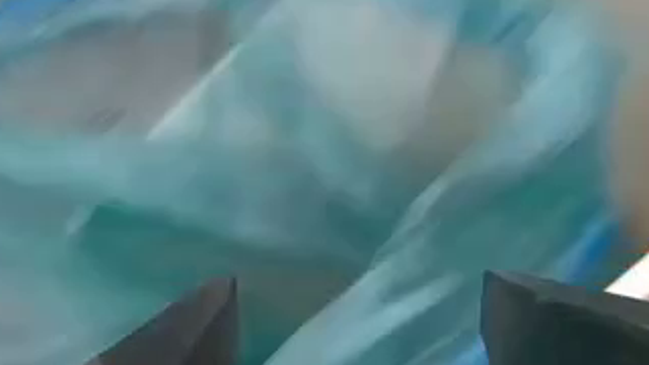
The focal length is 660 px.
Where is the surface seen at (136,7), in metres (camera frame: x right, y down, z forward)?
(-0.072, -0.067, 0.248)

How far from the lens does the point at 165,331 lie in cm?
8.3

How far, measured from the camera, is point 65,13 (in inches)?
9.53

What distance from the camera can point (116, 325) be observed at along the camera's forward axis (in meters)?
0.223

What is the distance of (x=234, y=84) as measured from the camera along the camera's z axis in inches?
10.46

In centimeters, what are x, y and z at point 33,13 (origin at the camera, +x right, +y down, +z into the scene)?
(-10.8, -6.3, 23.9)

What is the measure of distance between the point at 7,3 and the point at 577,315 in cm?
23.0

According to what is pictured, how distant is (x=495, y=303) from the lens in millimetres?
103

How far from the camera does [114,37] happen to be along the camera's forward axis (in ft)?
0.820

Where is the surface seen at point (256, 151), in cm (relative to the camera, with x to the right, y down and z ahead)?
(-2.8, -1.3, 27.0)

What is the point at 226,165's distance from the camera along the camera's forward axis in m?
0.266

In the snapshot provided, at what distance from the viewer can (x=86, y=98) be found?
0.255m

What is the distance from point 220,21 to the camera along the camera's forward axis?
0.257 metres
